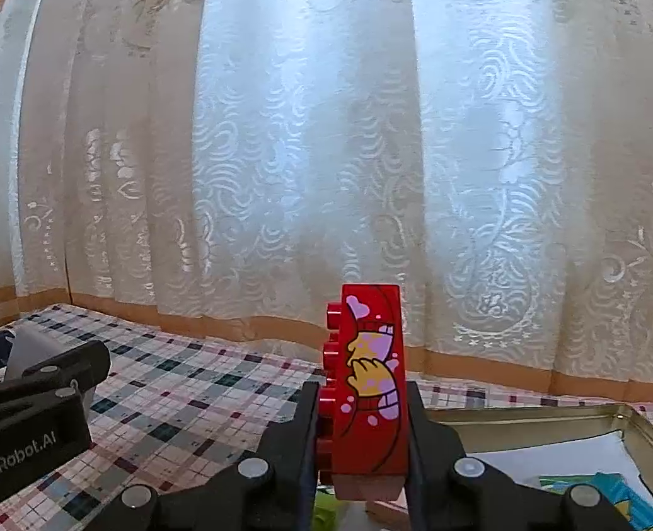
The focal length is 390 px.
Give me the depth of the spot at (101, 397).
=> 334 mm.
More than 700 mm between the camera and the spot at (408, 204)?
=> No.
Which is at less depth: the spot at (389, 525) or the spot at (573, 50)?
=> The spot at (389, 525).
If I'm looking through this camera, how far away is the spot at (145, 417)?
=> 311 mm.
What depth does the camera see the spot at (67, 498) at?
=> 195 mm.
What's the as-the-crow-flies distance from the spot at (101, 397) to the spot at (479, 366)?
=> 409 mm.
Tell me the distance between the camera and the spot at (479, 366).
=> 396 mm.
